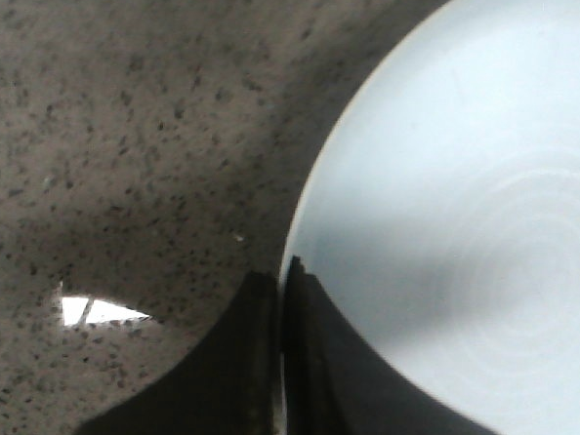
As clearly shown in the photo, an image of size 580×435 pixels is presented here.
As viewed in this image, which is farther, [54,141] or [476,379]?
[476,379]

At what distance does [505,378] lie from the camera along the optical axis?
0.538 feet

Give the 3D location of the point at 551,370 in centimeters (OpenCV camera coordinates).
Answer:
(8.9, 5.2, 16.7)

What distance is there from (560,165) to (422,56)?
0.060 m

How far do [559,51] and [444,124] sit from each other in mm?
42

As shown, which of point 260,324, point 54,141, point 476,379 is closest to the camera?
point 260,324

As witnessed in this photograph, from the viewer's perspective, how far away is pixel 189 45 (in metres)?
0.141

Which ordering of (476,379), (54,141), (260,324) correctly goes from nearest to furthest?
1. (260,324)
2. (54,141)
3. (476,379)

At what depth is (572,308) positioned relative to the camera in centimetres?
16.6

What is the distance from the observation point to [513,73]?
14.6 centimetres

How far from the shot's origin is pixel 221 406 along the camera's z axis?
0.213ft

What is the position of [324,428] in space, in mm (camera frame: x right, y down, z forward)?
(5, 30, 69)

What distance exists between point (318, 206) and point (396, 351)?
0.054 metres

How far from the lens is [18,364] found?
14.4 cm

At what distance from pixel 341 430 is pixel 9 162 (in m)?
0.123

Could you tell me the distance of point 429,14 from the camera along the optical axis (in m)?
0.150

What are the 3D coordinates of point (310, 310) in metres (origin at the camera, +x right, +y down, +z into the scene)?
(0.004, 0.019, 0.099)

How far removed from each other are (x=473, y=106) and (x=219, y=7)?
82 millimetres

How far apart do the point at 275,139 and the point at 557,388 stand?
12.8 centimetres

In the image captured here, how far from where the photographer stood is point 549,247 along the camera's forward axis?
0.161m

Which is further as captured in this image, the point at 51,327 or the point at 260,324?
the point at 51,327

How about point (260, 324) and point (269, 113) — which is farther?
point (269, 113)

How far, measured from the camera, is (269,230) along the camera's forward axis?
0.495 feet
